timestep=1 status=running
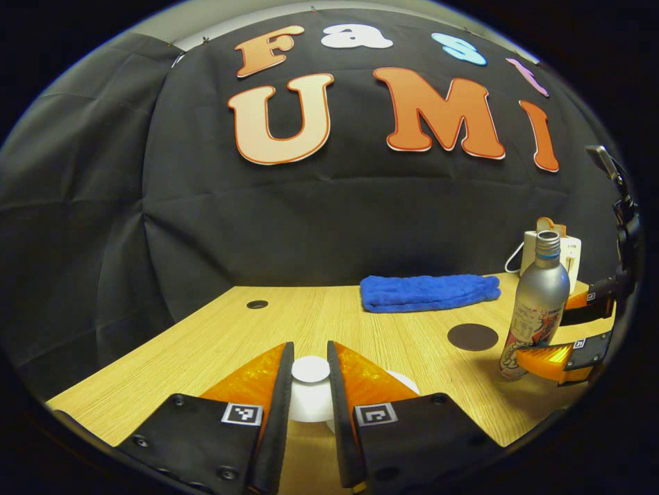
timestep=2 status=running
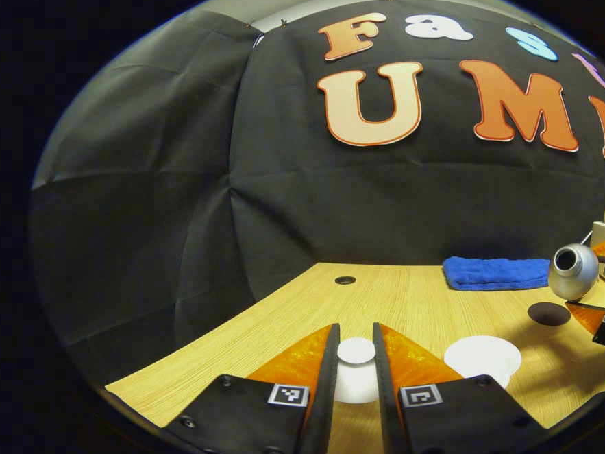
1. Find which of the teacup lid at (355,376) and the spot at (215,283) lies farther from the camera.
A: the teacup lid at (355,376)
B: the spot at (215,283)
B: the spot at (215,283)
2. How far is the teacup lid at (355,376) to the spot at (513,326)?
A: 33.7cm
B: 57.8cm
A: 33.7cm
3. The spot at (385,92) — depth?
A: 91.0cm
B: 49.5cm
B: 49.5cm
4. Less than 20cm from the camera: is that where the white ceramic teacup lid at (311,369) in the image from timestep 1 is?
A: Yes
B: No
A: Yes
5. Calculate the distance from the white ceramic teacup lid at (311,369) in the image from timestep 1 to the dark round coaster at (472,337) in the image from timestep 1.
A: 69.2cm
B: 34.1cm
B: 34.1cm
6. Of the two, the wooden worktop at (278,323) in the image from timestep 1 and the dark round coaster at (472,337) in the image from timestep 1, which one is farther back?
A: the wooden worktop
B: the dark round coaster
A: the wooden worktop
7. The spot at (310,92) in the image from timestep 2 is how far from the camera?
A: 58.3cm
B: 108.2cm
A: 58.3cm
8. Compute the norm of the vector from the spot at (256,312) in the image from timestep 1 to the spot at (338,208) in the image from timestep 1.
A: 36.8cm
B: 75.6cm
A: 36.8cm
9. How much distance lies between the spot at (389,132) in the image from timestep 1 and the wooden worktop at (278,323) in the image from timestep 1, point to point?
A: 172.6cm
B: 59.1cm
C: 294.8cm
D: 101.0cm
B: 59.1cm
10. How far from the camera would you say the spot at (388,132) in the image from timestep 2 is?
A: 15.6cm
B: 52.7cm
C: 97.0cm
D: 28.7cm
B: 52.7cm
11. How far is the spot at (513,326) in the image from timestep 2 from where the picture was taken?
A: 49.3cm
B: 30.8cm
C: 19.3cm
C: 19.3cm
